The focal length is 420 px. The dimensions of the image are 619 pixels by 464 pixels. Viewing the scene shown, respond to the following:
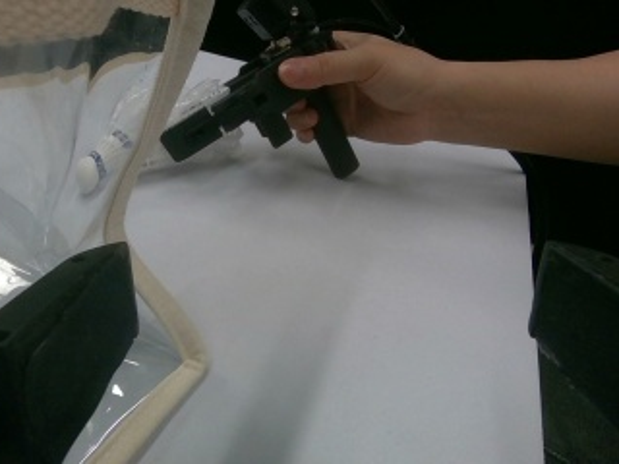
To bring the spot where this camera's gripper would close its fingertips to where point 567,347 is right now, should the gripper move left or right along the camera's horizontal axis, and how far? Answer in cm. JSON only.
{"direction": "right", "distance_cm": 4.7}

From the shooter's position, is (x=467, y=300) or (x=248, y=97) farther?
(x=248, y=97)

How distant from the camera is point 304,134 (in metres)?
0.337

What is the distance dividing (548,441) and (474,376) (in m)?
0.037

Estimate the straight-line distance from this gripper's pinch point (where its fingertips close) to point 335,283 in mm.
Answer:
130

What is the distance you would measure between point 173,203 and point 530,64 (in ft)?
0.899

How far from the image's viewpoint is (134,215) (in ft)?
0.862

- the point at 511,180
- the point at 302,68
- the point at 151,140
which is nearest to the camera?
the point at 151,140

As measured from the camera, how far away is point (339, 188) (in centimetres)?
33.9

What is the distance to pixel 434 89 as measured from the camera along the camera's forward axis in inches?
12.08

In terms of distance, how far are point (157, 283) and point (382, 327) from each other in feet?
0.375

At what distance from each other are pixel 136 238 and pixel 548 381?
0.229m

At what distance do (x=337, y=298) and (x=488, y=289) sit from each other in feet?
0.321

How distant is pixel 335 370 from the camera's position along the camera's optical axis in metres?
0.191

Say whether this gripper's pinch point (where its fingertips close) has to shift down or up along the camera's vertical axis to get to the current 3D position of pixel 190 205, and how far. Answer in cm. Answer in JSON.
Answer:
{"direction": "up", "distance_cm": 2.5}

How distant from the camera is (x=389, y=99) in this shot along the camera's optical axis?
311 millimetres

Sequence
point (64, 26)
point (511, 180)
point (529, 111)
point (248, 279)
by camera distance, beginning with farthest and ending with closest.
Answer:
point (511, 180), point (529, 111), point (248, 279), point (64, 26)

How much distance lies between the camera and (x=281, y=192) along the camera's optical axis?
319mm

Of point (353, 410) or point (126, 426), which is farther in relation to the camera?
point (353, 410)

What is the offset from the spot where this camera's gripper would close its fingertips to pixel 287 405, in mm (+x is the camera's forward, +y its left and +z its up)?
(58, 13, -64)

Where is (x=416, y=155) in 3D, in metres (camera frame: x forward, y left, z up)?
(0.425, -0.106, 0.076)

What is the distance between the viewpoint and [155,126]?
0.441 feet

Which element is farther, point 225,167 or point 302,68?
point 225,167

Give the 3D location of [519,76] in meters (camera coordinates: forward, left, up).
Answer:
(0.305, -0.149, 0.111)

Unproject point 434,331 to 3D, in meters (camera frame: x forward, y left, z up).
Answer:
(0.222, -0.065, -0.052)

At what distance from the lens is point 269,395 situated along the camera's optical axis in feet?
0.572

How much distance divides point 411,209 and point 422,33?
1.081ft
